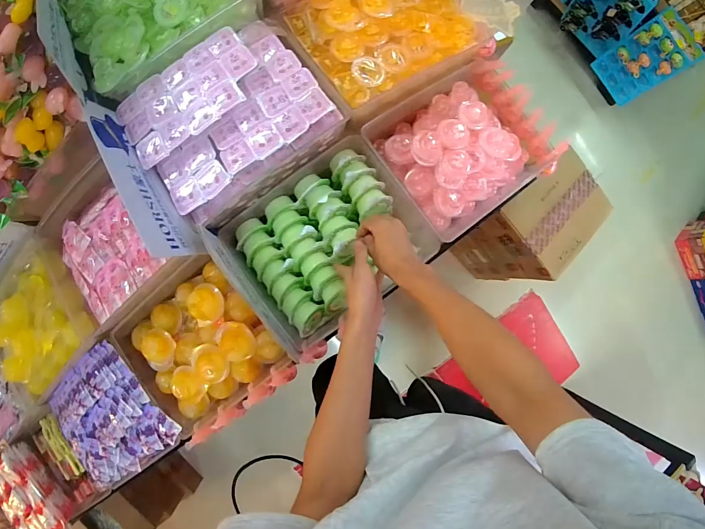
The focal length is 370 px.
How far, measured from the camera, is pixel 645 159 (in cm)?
146.4

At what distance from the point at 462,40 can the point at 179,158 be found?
51.3 cm

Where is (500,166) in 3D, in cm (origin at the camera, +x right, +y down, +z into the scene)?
(28.2, -18.9, 65.1)

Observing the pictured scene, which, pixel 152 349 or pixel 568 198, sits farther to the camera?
pixel 568 198

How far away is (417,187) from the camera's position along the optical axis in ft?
2.096

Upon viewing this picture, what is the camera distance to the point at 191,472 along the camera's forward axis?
4.268 ft

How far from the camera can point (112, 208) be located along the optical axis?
549mm

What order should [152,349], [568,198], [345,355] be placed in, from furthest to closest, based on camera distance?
[568,198], [152,349], [345,355]

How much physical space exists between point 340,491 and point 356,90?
57.1cm

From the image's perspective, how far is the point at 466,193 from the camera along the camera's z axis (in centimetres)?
64.5

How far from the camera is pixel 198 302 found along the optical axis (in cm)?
59.0

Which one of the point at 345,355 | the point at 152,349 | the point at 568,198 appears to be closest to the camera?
the point at 345,355

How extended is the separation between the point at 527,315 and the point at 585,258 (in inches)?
27.56

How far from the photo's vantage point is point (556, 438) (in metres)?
0.262

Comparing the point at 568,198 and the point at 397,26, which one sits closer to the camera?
the point at 397,26

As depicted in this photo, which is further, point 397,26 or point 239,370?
point 239,370

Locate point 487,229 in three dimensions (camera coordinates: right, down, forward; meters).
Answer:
(0.368, -0.096, 0.961)

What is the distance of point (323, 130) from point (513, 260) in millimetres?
647

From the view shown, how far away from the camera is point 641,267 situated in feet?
5.334

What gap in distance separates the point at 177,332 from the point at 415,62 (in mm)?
653

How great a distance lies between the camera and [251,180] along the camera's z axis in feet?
1.818

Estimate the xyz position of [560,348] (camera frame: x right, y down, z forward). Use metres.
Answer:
(0.885, 0.370, 1.383)

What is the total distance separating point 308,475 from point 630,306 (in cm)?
209.5
